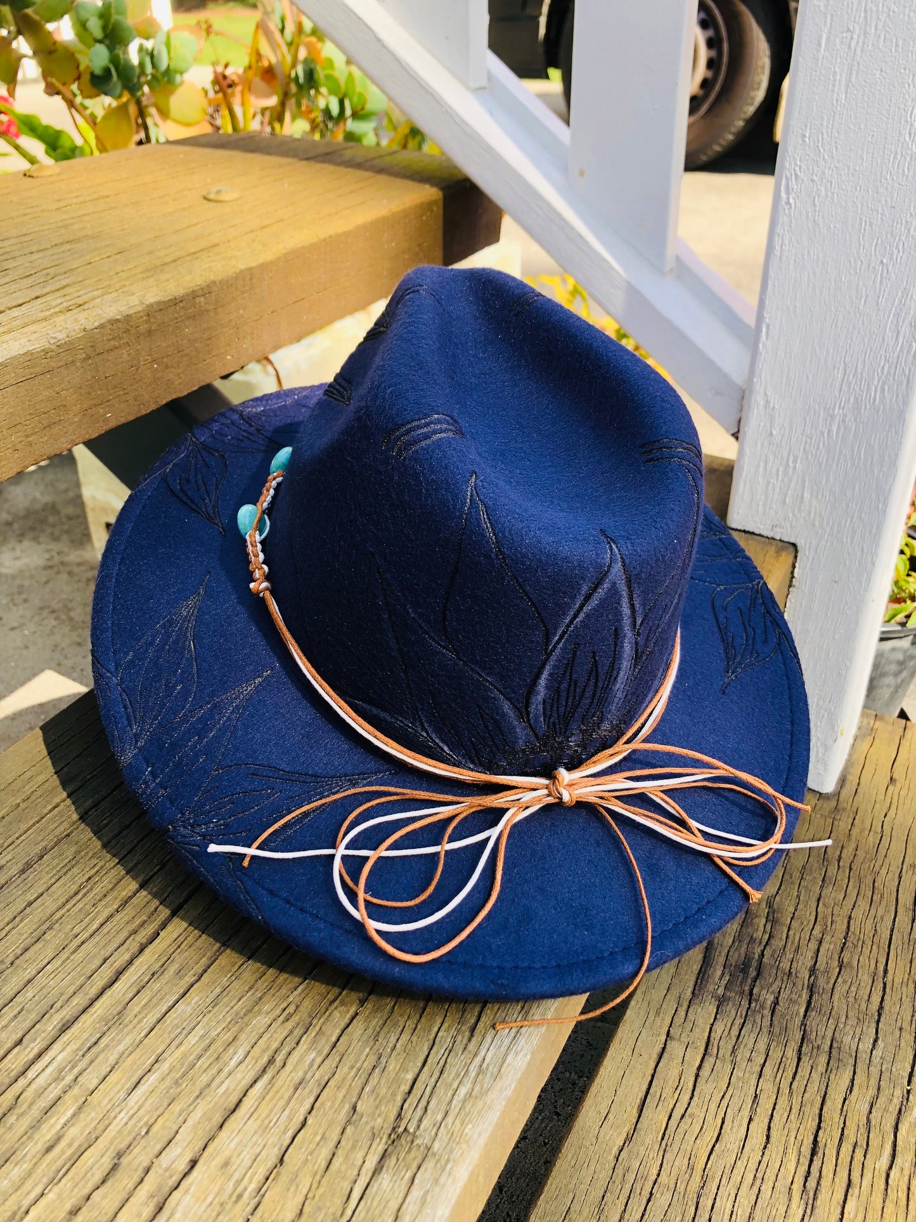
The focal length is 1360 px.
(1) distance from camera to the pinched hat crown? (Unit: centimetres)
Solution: 46.9 centimeters
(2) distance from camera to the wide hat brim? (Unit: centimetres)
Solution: 53.0 centimeters
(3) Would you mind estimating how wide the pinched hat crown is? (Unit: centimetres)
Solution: 15.9 centimeters
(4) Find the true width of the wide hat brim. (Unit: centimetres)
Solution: 28.3 centimeters
